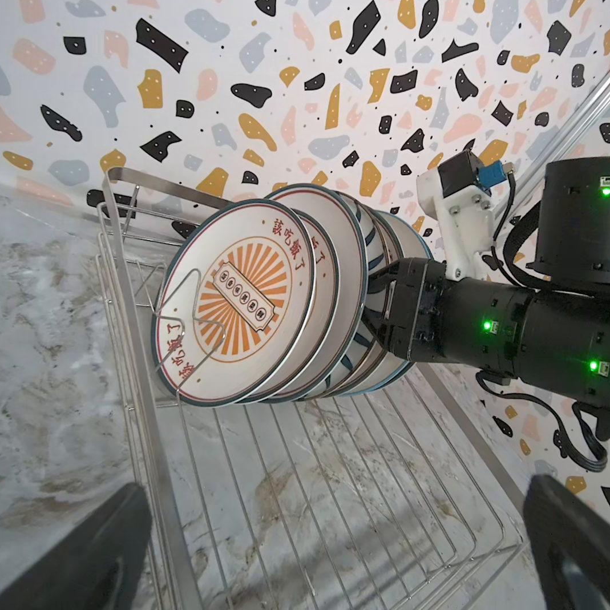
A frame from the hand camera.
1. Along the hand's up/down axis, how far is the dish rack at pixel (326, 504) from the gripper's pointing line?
Moving 25.1 cm down aligns it.
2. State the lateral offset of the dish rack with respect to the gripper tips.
Probably 1.0 cm to the left.
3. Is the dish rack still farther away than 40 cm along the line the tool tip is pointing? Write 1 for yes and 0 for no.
0
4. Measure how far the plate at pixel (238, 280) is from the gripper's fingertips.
The gap is 27.9 cm.
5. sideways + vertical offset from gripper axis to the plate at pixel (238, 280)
You'd move 9.1 cm to the left and 7.1 cm down.
